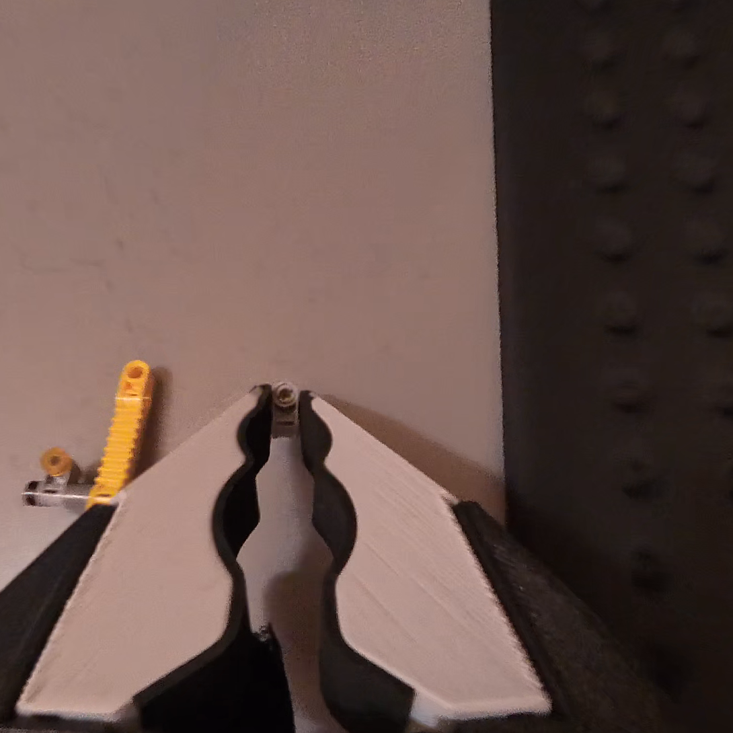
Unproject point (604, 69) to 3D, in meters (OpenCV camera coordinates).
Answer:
(0.067, -0.085, 0.189)

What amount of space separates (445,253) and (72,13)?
18.3 centimetres

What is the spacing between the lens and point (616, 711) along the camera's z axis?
0.06 m

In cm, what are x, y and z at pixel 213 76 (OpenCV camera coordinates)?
(-6.0, -10.5, 21.5)

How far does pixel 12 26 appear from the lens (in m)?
0.23

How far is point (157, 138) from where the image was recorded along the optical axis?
0.671 feet

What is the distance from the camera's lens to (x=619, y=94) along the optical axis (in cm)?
18.5

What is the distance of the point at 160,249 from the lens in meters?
0.19

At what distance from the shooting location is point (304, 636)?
0.457 feet

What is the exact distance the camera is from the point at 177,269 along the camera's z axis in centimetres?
18.4

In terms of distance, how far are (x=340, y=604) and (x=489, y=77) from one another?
198 mm

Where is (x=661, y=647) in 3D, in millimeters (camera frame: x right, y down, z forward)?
(65, 65, 124)

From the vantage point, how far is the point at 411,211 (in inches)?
7.61

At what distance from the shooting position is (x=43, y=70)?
217 mm
